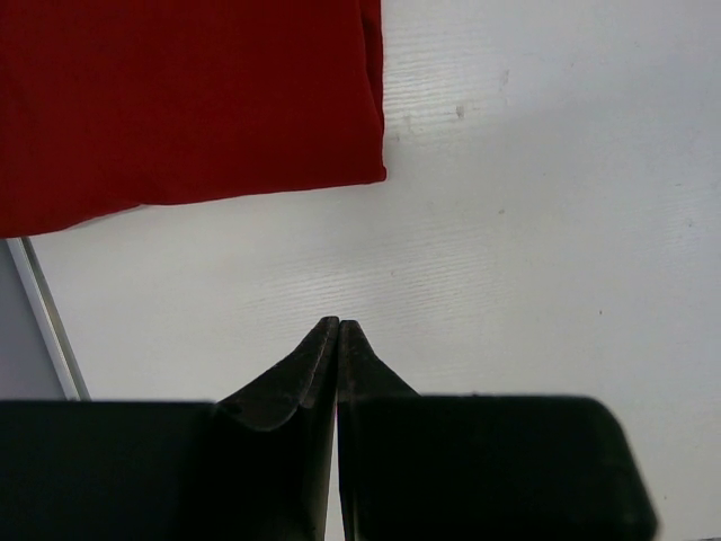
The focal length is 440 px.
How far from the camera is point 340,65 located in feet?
0.676

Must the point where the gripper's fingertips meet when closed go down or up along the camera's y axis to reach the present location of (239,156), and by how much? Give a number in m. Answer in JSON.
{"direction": "up", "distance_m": 0.078}

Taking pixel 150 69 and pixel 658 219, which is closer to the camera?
pixel 150 69

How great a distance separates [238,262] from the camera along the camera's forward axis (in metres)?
0.278

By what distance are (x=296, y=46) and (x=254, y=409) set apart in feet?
0.597

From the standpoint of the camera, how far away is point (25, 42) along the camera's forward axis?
0.722 feet

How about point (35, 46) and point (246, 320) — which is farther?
point (246, 320)

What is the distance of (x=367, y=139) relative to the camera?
0.222 meters

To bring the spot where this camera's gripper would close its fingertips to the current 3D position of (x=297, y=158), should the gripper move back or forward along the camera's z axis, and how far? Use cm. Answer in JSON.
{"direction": "forward", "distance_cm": 7.4}

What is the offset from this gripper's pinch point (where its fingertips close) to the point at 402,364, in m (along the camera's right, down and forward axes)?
(0.037, 0.041, 0.144)

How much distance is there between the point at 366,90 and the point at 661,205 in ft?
0.617

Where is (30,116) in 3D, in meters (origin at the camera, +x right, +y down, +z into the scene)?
(-0.169, -0.084, 0.226)

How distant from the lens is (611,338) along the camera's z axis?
0.283 m

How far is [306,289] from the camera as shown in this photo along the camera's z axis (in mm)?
281

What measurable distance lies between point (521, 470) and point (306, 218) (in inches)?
9.71

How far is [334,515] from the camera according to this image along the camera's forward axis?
69mm

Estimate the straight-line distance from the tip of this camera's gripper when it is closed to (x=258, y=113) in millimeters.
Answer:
121

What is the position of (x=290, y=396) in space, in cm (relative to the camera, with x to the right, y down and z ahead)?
(-1.2, 2.2, 8.2)

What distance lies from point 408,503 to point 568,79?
271mm

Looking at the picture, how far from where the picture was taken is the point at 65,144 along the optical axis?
22.4cm

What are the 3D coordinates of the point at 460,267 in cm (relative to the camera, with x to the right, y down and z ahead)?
(6.5, -0.6, 27.3)

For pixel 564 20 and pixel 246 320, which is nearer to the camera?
pixel 564 20

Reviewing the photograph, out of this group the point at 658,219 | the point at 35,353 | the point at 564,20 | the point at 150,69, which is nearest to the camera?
the point at 150,69

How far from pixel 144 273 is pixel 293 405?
0.243 m

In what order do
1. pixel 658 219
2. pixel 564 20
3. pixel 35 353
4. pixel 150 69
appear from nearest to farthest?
pixel 150 69
pixel 564 20
pixel 658 219
pixel 35 353

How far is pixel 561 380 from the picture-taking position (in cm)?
29.2

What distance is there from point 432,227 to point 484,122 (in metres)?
0.066
